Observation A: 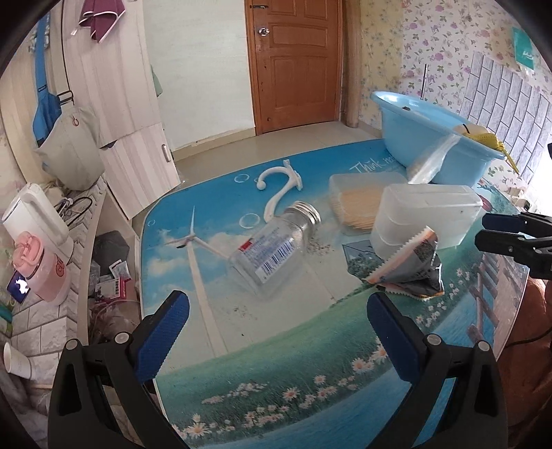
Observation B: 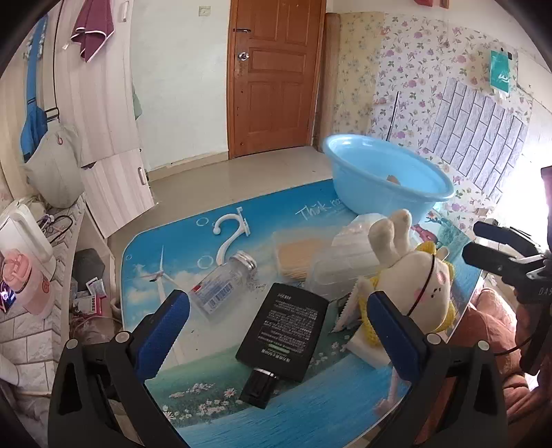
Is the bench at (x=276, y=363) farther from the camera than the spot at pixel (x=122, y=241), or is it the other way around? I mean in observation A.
Looking at the bench at (x=276, y=363) and the spot at pixel (x=122, y=241), the one further back is the spot at pixel (x=122, y=241).
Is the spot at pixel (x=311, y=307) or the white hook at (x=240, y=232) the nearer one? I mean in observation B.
Measured from the camera, the closer of the spot at pixel (x=311, y=307) and the white hook at (x=240, y=232) is the spot at pixel (x=311, y=307).
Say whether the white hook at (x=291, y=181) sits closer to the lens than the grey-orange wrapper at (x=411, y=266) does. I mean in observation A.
Nope
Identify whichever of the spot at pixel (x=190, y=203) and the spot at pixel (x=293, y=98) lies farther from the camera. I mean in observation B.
Out of the spot at pixel (x=190, y=203) and the spot at pixel (x=293, y=98), the one further from the camera is the spot at pixel (x=293, y=98).
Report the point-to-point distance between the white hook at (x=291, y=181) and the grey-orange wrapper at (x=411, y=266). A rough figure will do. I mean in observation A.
Straight-line distance, the white hook at (x=291, y=181) to the grey-orange wrapper at (x=411, y=266): 16 cm.
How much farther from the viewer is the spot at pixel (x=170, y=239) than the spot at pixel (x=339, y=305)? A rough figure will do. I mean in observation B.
Along the optical axis, the spot at pixel (x=170, y=239) lies beyond the spot at pixel (x=339, y=305) by 7 cm.
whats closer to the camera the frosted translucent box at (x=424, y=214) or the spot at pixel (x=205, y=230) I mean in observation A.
The nearer to the camera, of the frosted translucent box at (x=424, y=214) and the spot at pixel (x=205, y=230), is the frosted translucent box at (x=424, y=214).
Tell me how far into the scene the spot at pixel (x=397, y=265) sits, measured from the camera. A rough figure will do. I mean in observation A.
Along the camera's viewing axis, the spot at pixel (x=397, y=265) is 13 cm out.
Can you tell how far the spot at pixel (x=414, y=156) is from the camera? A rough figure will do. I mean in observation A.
The estimated depth of the spot at pixel (x=414, y=156) from the camera is 24 cm.
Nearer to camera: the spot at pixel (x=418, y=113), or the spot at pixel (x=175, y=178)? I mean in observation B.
Out of the spot at pixel (x=418, y=113) and the spot at pixel (x=175, y=178), closest to the camera is the spot at pixel (x=418, y=113).
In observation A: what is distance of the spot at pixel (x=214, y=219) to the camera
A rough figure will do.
From the lens, the spot at pixel (x=214, y=219) is about 22 cm away.
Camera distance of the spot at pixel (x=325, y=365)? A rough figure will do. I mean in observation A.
From where the picture was taken, the spot at pixel (x=325, y=365) is about 12 cm away.
